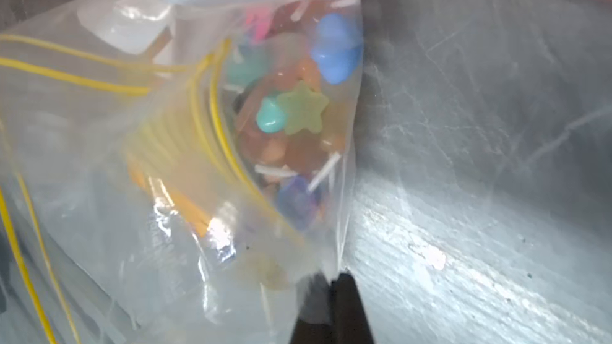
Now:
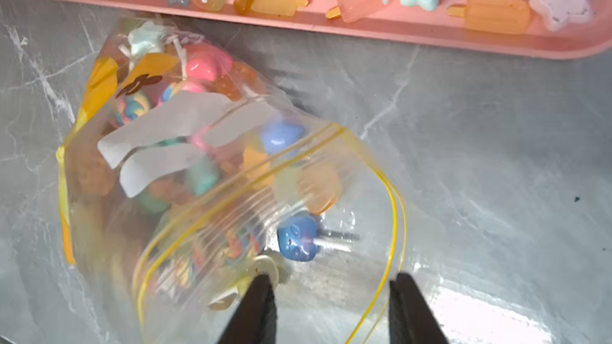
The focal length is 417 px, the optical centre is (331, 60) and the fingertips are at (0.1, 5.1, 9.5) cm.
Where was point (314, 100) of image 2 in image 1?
[487, 76]
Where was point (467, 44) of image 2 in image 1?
out of view
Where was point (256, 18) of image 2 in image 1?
out of view
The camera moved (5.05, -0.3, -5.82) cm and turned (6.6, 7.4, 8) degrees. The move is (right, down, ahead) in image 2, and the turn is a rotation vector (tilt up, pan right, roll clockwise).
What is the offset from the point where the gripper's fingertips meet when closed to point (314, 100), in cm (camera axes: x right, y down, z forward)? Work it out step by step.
Same point in image 1: (487, 76)
Lens distortion: small
Without the rotation = (487, 76) rotated by (-6.6, -7.4, -8) degrees = (433, 105)
Parallax in x = 433 - 314 = 119 px
Pixels from centre = 433 - 331 = 102 px
Depth = (focal length * move right - pixels from centre * move ahead) / parallax = (417 * 5.05 - 102 * (-5.82)) / 119 = (2105.85 - (-593.64)) / 119 = 2699.49 / 119 = 22.7 cm
Right of the camera = (x - centre x) * depth / focal length = (314 - 331) * 22.7 / 417 = -0.9 cm
Down from the camera = (y - centre y) * depth / focal length = (100 - 60) * 22.7 / 417 = 2.2 cm
From the fingertips = (right, down, depth) - fingertips = (-0.9, 2.2, 22.7) - (0.1, 5.1, 9.5) = (-1.0, -2.9, 13.2) cm
Would closing now pinch that exact spot? no
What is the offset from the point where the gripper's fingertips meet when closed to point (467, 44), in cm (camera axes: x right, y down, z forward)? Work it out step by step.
Same point in image 1: out of view, so can't triangulate
Depth ~ 18.4 cm
Right of the camera = (x - centre x) * depth / focal length = (467 - 331) * 18.4 / 417 = 6.0 cm
Down from the camera = (y - centre y) * depth / focal length = (44 - 60) * 18.4 / 417 = -0.7 cm
From the fingertips = (right, down, depth) - fingertips = (6.0, -0.7, 18.4) - (0.1, 5.1, 9.5) = (5.9, -5.8, 8.9) cm
Would closing now pinch that exact spot? no
